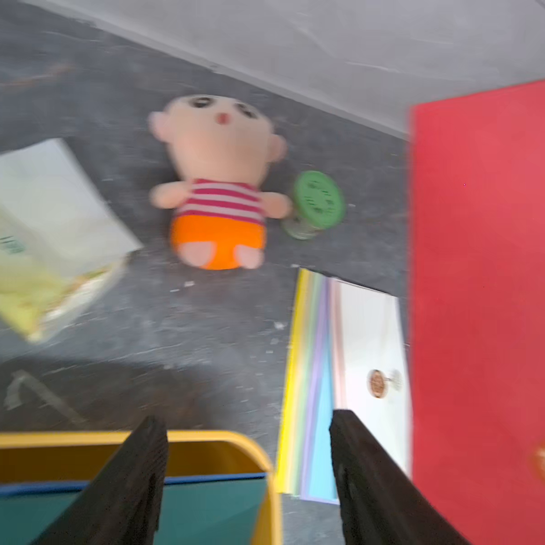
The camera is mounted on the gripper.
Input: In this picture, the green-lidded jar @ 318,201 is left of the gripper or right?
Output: Right
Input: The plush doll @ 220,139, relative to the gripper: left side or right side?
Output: Left
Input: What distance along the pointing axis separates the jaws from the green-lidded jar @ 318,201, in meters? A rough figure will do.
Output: ~0.29m
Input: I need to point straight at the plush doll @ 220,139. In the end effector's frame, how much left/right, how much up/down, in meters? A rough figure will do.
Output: 0.03m to the left, 0.05m up
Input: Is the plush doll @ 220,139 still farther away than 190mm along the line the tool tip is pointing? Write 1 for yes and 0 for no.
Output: 1
